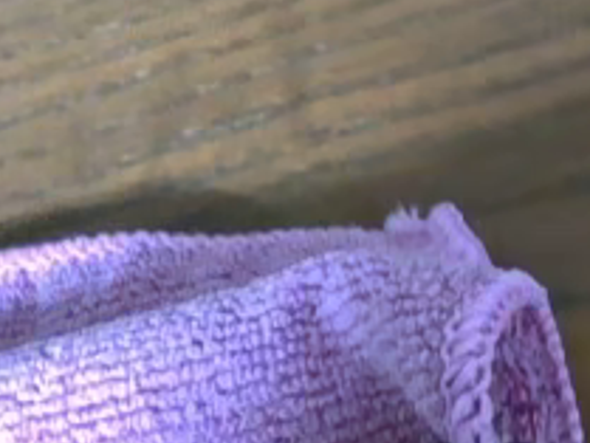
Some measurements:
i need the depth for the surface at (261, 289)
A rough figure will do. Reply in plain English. Roughly 13 cm from the viewpoint.
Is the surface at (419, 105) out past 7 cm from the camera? Yes.
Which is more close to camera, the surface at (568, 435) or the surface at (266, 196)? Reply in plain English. The surface at (568, 435), I think.
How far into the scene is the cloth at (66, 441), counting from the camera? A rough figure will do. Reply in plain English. Looks like 13 cm.
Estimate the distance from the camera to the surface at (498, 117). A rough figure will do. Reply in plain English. 14 cm, roughly.
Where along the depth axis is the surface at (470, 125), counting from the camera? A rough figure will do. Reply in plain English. Estimated at 14 cm.
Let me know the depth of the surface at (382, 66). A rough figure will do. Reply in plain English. It's roughly 14 cm from the lens.
